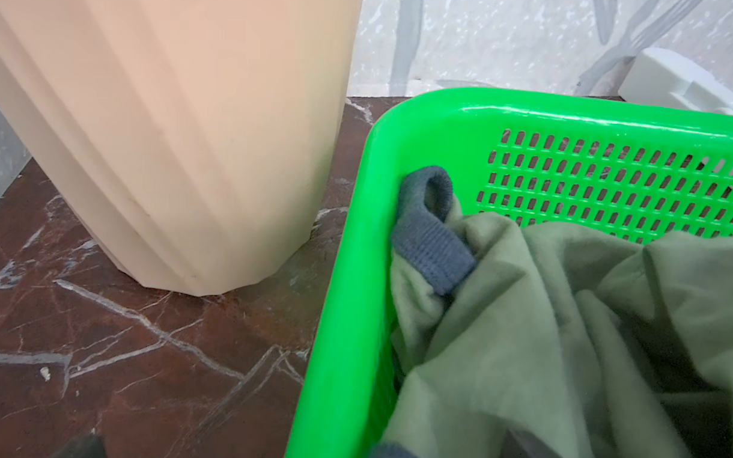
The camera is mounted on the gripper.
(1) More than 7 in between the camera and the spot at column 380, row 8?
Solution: yes
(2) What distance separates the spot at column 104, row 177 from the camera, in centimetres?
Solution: 15.2 cm
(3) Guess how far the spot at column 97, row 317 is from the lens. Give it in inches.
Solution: 8.5 in
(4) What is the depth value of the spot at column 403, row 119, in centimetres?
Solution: 20.5 cm
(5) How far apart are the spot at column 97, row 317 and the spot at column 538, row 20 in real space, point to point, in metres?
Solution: 0.461 m
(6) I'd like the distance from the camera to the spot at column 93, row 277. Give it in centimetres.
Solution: 23.4 cm
